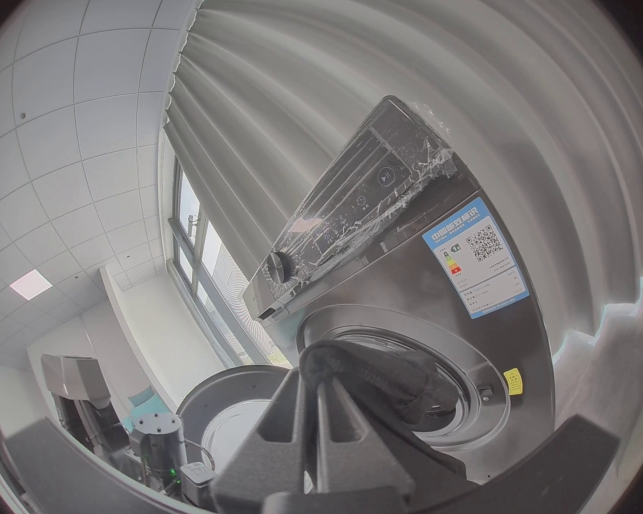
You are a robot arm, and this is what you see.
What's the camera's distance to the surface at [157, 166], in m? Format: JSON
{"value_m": 1.72}
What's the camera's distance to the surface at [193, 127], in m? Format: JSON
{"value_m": 1.03}
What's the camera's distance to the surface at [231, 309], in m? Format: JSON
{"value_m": 2.53}
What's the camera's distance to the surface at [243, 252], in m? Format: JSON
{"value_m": 1.15}
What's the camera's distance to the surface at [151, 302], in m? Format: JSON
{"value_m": 2.78}
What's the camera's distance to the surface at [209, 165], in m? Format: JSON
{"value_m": 1.11}
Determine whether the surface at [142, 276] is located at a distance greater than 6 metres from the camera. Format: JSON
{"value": false}
